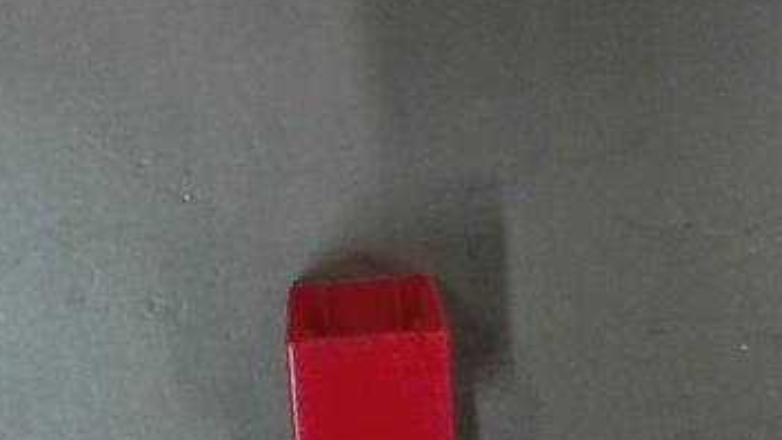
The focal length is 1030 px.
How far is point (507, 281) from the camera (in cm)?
22.6
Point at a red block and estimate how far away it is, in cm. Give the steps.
Pixel: (369, 343)
Edge pixels: (295, 432), (452, 421)
Span in pixels = sqrt((452 - 295)**2 + (432 - 421)**2) = 157 px
Physical span ~ 3.1 cm
Distance = focal length * physical span / span in pixels = 1030 * 3.1 / 157 = 20.3 cm
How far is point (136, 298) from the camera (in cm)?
22.7
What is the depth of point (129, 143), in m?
0.219
